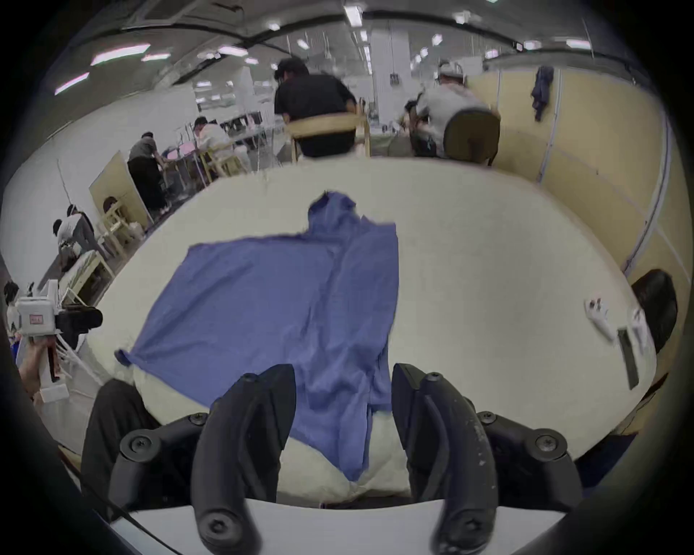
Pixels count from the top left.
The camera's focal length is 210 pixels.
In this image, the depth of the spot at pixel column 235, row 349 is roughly 28.1 centimeters.
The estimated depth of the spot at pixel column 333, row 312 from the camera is 31.9 centimeters.
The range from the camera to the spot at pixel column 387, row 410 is 21.6 centimeters.
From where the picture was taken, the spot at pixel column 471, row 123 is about 83.4 centimeters away.
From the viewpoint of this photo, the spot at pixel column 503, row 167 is 147.3 centimeters away.
